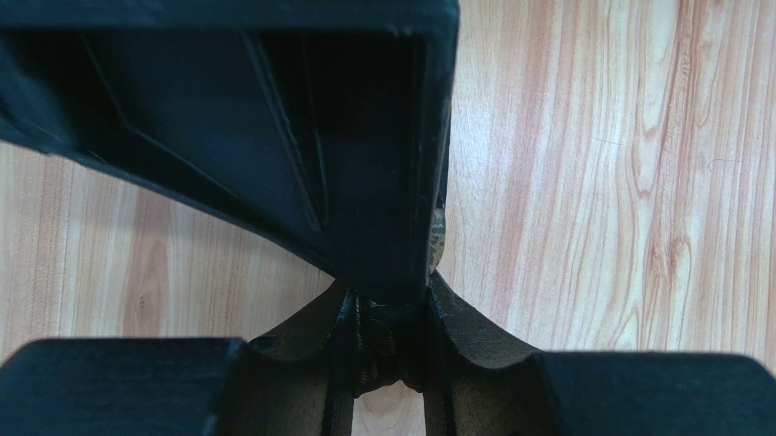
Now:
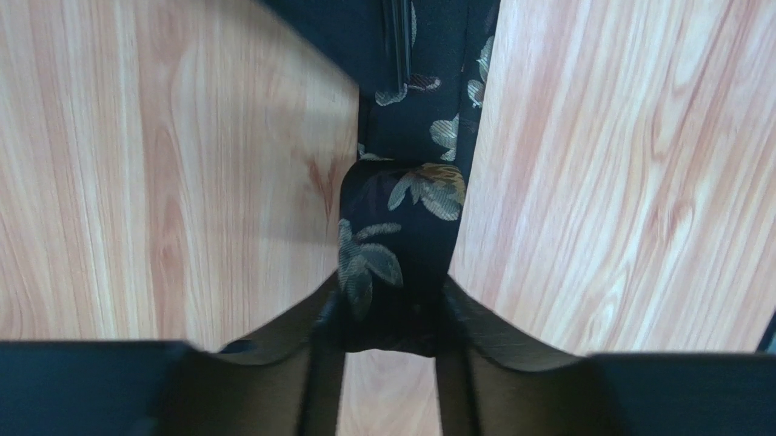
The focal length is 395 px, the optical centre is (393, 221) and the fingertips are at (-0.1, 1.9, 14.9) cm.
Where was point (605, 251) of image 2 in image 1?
[610, 291]
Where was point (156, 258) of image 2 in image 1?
[131, 309]
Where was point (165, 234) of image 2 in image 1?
[145, 282]
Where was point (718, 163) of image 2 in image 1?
[701, 199]
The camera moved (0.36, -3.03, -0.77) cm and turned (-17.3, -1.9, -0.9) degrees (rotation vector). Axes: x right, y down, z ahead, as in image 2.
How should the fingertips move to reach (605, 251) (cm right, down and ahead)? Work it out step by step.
Same point in image 1: (610, 291)
Lens distortion: small
Corrected for the turn = (610, 291) rotated by (17.3, 1.9, 0.9) degrees = (625, 174)
Disparity in y = 174 - 251 = -77 px
Pixels from centre = 174 - 221 = -47 px
Depth = (focal length × move down - pixels from centre × move ahead) / disparity = (395 × (-3.03) - (-47) × (-0.77)) / (-77) = (-1196.85 - 36.19) / (-77) = -1233.04 / (-77) = 16.0 cm
Right of the camera = (x - centre x) × depth / focal length = (605 - 393) × 16.0 / 395 = 8.6 cm
Down from the camera = (y - centre y) × depth / focal length = (251 - 221) × 16.0 / 395 = 1.2 cm
Offset = (right, down, depth) - fingertips = (8.6, 1.2, 16.0) - (-0.1, 1.9, 14.9) = (8.7, -0.7, 1.1) cm
If I closed now, would that point be between the fingertips? no
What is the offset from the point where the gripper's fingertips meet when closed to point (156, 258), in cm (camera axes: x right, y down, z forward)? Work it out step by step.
Same point in image 1: (131, 309)
Lens distortion: small
Corrected for the turn = (131, 309) rotated by (17.3, 1.9, 0.9) degrees = (154, 184)
Disparity in y = 184 - 258 = -74 px
Pixels from centre = 184 - 221 = -37 px
Depth = (focal length × move down - pixels from centre × move ahead) / disparity = (395 × (-3.03) - (-37) × (-0.77)) / (-74) = (-1196.85 - 28.49) / (-74) = -1225.34 / (-74) = 16.6 cm
Right of the camera = (x - centre x) × depth / focal length = (156 - 393) × 16.6 / 395 = -10.0 cm
Down from the camera = (y - centre y) × depth / focal length = (258 - 221) × 16.6 / 395 = 1.6 cm
Offset = (right, down, depth) - fingertips = (-10.0, 1.6, 16.6) - (-0.1, 1.9, 14.9) = (-9.9, -0.3, 1.7) cm
If I closed now, would that point be between the fingertips? no
